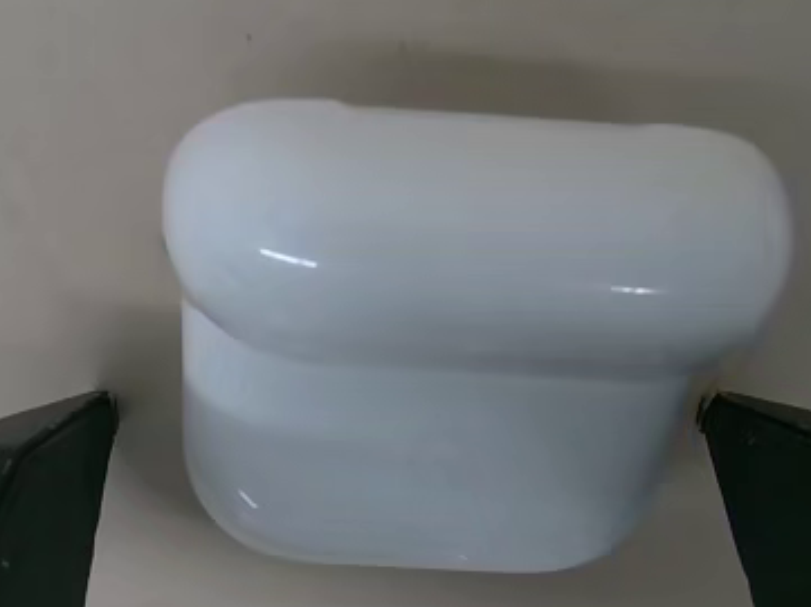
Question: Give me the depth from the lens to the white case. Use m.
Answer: 0.07 m.

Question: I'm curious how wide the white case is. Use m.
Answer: 0.05 m.

